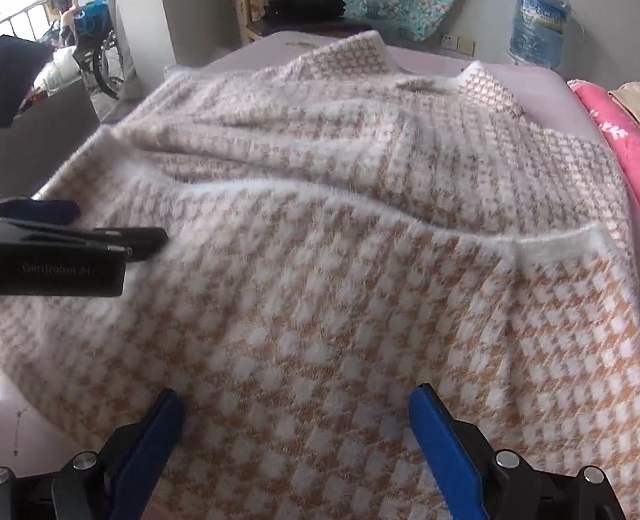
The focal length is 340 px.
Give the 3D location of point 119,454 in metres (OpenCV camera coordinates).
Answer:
(-0.049, 0.046, 0.062)

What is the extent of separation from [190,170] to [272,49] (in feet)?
1.355

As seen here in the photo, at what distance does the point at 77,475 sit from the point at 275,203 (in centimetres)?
14.1

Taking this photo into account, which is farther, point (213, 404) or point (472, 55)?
point (472, 55)

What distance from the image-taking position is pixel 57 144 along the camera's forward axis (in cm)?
99.8

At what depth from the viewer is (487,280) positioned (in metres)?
0.142

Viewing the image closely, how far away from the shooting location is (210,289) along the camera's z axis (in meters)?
0.135

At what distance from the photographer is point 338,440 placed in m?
0.102

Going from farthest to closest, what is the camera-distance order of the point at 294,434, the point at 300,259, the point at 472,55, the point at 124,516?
the point at 472,55
the point at 300,259
the point at 294,434
the point at 124,516

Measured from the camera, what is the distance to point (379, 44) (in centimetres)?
35.4

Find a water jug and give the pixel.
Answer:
[538,18]

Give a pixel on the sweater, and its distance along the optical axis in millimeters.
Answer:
(354,299), 130 millimeters

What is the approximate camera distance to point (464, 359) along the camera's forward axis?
0.130 metres

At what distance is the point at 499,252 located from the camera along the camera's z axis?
0.492 feet

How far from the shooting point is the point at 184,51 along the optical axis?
128.4 cm

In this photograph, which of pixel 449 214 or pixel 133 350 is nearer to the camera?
pixel 133 350

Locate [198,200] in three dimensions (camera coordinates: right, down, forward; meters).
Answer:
(-0.069, -0.036, 0.185)

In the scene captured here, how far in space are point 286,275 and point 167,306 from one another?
5.2cm

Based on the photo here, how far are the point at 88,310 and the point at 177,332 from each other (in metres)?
0.057
